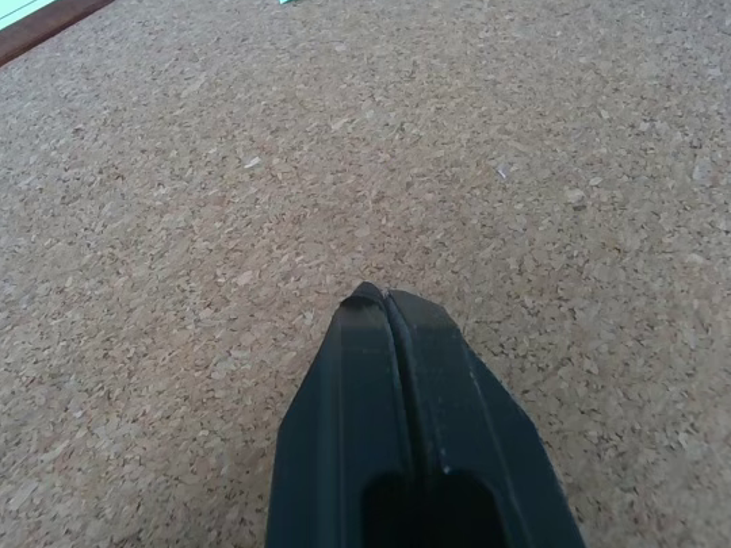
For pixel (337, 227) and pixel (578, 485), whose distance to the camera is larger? pixel (337, 227)
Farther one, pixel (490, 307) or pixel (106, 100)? pixel (106, 100)
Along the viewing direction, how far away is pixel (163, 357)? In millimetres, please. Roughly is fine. 107
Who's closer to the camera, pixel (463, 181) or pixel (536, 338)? pixel (536, 338)
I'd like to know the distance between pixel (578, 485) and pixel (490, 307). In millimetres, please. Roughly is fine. 35
